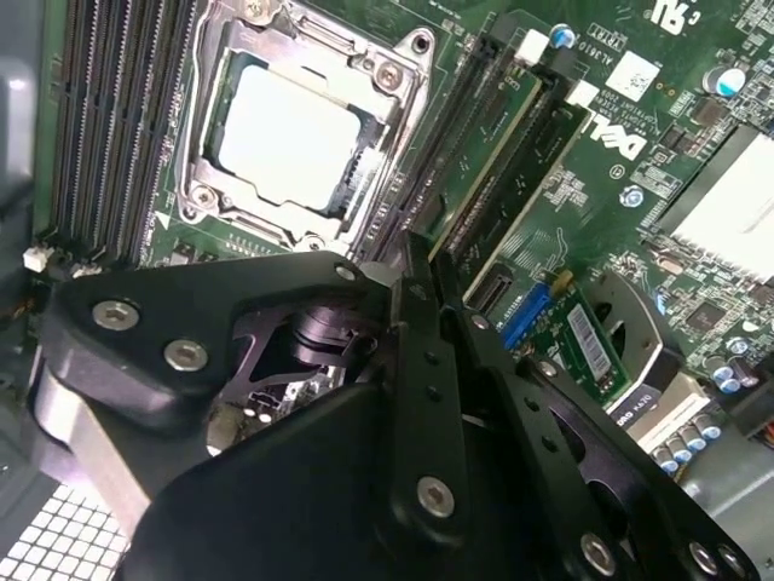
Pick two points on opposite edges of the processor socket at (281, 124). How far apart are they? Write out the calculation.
Actual span ≈ 7.2 cm
Edges: (202, 108), (403, 149)
Span in the image = √((403 − 202)² + (149 − 108)²) = 205 px
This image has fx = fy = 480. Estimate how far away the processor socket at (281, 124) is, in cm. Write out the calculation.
Depth = focal length × actual span / span in the image = 480 × 7.2 / 205 = 16.9 cm
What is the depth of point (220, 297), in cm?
8.8
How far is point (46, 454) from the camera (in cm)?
8.0
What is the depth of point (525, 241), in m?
0.188
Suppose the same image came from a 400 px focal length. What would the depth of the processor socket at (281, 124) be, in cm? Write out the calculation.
Depth = focal length × actual span / span in the image = 400 × 7.2 / 205 = 14.0 cm
